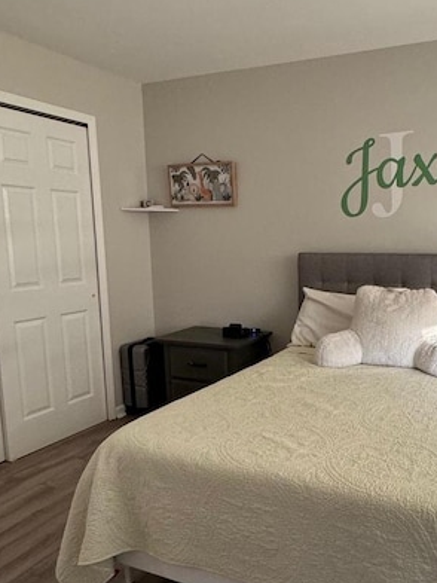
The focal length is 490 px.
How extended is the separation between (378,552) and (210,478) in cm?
56

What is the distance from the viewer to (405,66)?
2.98 metres

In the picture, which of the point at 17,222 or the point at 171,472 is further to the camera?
the point at 17,222

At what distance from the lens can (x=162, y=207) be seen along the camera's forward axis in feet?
13.0

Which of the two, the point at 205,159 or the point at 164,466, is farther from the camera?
the point at 205,159

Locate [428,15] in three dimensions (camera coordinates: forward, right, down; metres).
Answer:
(2.59, 1.15, -1.49)

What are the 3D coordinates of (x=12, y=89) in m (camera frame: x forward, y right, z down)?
(3.28, -1.15, -1.16)

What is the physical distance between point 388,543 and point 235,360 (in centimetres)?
202

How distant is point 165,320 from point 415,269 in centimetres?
211

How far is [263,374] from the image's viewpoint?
2528mm

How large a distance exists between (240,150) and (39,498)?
252cm

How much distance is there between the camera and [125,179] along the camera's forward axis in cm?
398

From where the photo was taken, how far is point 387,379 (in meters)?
2.26

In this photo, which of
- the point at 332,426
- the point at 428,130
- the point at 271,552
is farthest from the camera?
the point at 428,130

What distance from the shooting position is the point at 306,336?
121 inches

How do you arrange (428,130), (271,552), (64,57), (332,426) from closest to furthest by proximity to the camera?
1. (271,552)
2. (332,426)
3. (428,130)
4. (64,57)

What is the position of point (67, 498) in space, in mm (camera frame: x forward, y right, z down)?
(2757, -764, 1109)

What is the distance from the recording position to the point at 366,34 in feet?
9.51

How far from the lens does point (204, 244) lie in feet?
12.9

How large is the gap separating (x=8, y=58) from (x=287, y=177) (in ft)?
5.80

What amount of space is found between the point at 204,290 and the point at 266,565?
8.66 feet

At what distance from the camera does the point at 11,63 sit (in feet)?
10.7

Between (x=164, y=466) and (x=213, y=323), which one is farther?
(x=213, y=323)
